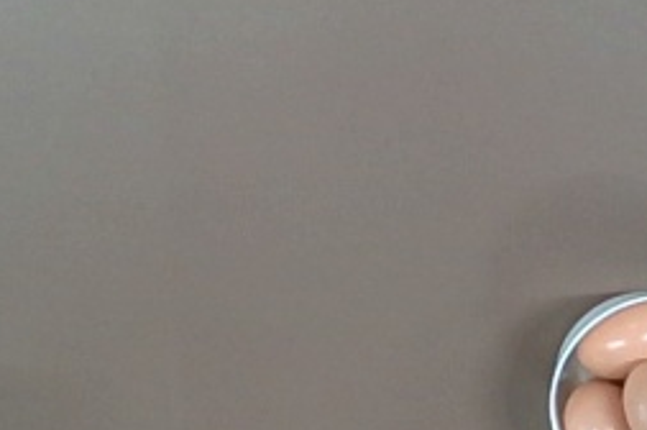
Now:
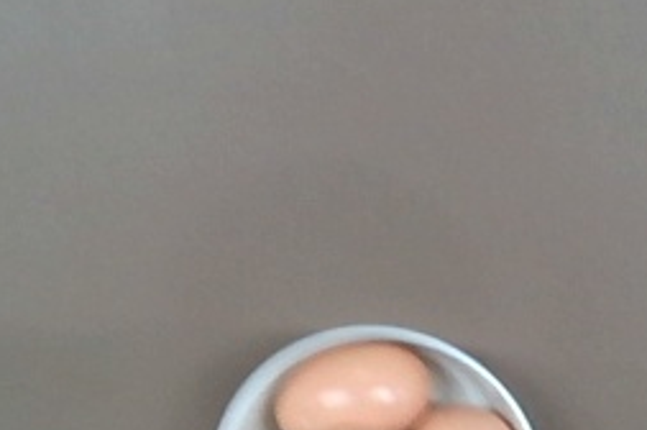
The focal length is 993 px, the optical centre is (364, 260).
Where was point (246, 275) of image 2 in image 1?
[533, 262]
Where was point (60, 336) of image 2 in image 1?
[403, 323]
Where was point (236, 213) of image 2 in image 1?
[522, 221]
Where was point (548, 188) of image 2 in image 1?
out of view
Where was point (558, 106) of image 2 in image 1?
out of view
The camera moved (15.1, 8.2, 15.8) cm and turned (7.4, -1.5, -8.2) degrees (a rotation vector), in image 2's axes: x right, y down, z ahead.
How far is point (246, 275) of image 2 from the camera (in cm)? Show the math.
In image 1: (533, 262)
Lens distortion: small
Corrected for the turn = (533, 262) rotated by (-7.4, 1.5, 8.2) degrees = (550, 417)
Disparity in x = 550 - 246 = 304 px
Pixels from centre = 550 - 364 = 186 px
Depth = (focal length * move right - pixels from centre * move ahead) / disparity = (993 * 15.1 - 186 * 15.8) / 304 = (14994.3 - 2938.8) / 304 = 12055.5 / 304 = 39.7 cm
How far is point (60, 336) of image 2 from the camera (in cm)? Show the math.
In image 1: (403, 323)
Lens distortion: small
Corrected for the turn = (403, 323) rotated by (-7.4, 1.5, 8.2) degrees = (411, 460)
Disparity in x = 411 - 60 = 351 px
Pixels from centre = 411 - 364 = 47 px
Depth = (focal length * move right - pixels from centre * move ahead) / disparity = (993 * 15.1 - 47 * 15.8) / 351 = (14994.3 - 742.6) / 351 = 14251.7 / 351 = 40.6 cm
